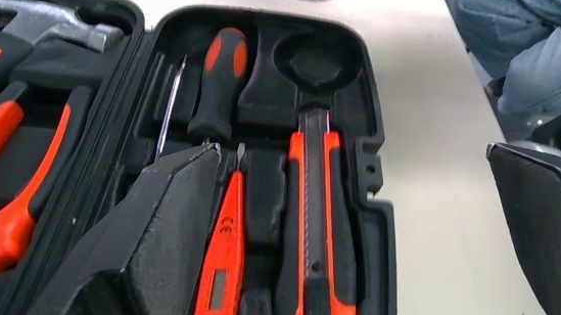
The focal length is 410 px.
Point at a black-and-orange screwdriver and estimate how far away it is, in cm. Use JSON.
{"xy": [315, 304], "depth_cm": 17.6}
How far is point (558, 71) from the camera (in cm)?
85.2
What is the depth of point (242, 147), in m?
0.220
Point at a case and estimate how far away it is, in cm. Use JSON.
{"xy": [90, 288], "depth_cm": 5.5}
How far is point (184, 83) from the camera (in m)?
0.246
